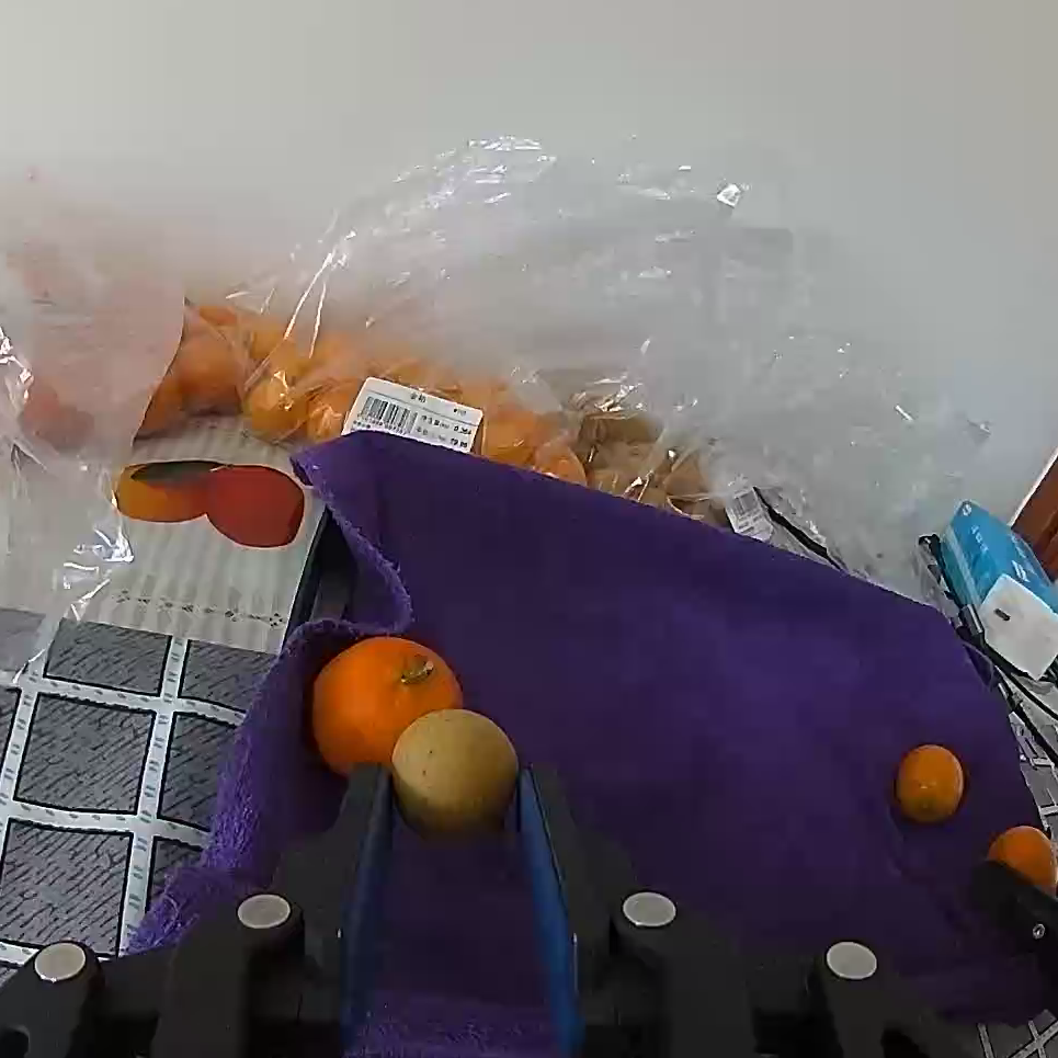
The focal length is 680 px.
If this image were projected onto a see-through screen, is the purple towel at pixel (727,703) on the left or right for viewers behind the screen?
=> Left.
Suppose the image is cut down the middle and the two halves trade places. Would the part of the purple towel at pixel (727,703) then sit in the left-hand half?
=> Yes.
